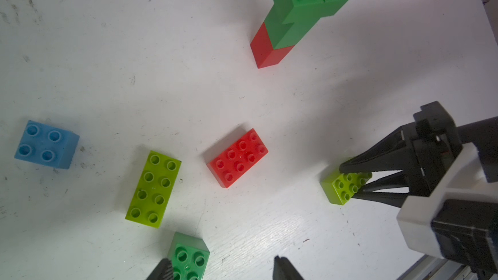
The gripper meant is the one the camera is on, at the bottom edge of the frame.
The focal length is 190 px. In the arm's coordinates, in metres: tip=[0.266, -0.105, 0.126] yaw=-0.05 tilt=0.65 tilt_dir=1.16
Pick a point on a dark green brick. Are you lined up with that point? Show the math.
Dark green brick: pixel (189, 262)
Going straight down, the gripper lands at: (198, 223)
Gap right in the image: about -0.012 m
Gap up in the image: about -0.024 m
Image right, in the arm's axes = (cos(yaw), sin(yaw)) = (cos(-0.05), sin(-0.05)) = (0.999, -0.050)
Image up, in the arm's axes = (-sin(yaw), cos(yaw)) = (0.050, 0.999)
Move = gap right * image right + gap up * image up = -0.012 * (0.999, -0.050) + (-0.024) * (0.050, 0.999) = (-0.013, -0.023) m
New position = tip + move = (0.266, -0.105) + (-0.013, -0.023) = (0.253, -0.128) m
Distance to move = sqrt((-0.013)^2 + (-0.023)^2) = 0.026 m
Lined up (within 0.02 m)? 0.026 >= 0.02, so no
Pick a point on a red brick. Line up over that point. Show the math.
Red brick: pixel (237, 158)
Going straight down, the gripper lands at: (198, 223)
Gap right in the image: about 0.039 m
Gap up in the image: about 0.065 m
Image right, in the arm's axes = (cos(yaw), sin(yaw)) = (cos(-0.05), sin(-0.05)) = (0.999, -0.050)
Image up, in the arm's axes = (-sin(yaw), cos(yaw)) = (0.050, 0.999)
Move = gap right * image right + gap up * image up = 0.039 * (0.999, -0.050) + 0.065 * (0.050, 0.999) = (0.042, 0.063) m
New position = tip + move = (0.266, -0.105) + (0.042, 0.063) = (0.308, -0.042) m
Distance to move = sqrt(0.042^2 + 0.063^2) = 0.076 m
Lined up before moving (within 0.02 m)? 0.076 >= 0.02, so no
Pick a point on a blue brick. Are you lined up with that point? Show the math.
Blue brick: pixel (47, 144)
Going straight down, the gripper lands at: (198, 223)
Gap right in the image: about -0.131 m
Gap up in the image: about 0.071 m
Image right, in the arm's axes = (cos(yaw), sin(yaw)) = (cos(-0.05), sin(-0.05)) = (0.999, -0.050)
Image up, in the arm's axes = (-sin(yaw), cos(yaw)) = (0.050, 0.999)
Move = gap right * image right + gap up * image up = -0.131 * (0.999, -0.050) + 0.071 * (0.050, 0.999) = (-0.127, 0.077) m
New position = tip + move = (0.266, -0.105) + (-0.127, 0.077) = (0.139, -0.028) m
Distance to move = sqrt((-0.127)^2 + 0.077^2) = 0.149 m
Lined up (within 0.02 m)? 0.149 >= 0.02, so no
